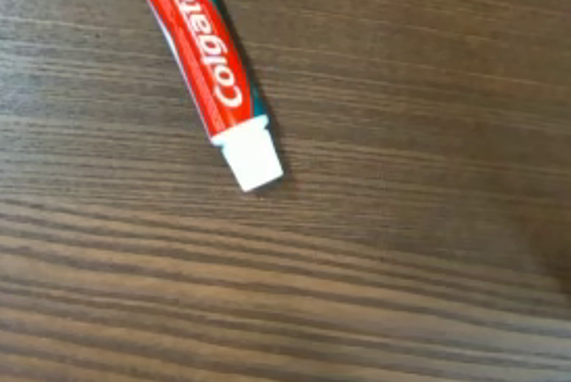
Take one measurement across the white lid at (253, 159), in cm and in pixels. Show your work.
Physical size ≈ 2.2 cm
Endpoints: (239, 126), (264, 184)
Apparent size = √((264 − 239)² + (184 − 126)²) = 63 px
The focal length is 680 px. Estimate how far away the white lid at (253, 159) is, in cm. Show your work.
Depth = focal length × physical size / apparent size = 680 × 2.2 / 63 = 23.7 cm
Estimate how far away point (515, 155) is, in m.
0.274
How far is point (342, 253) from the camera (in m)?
0.259
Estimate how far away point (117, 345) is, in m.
0.243
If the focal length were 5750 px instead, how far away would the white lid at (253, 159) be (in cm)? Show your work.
Depth = focal length × physical size / apparent size = 5750 × 2.2 / 63 = 200.8 cm
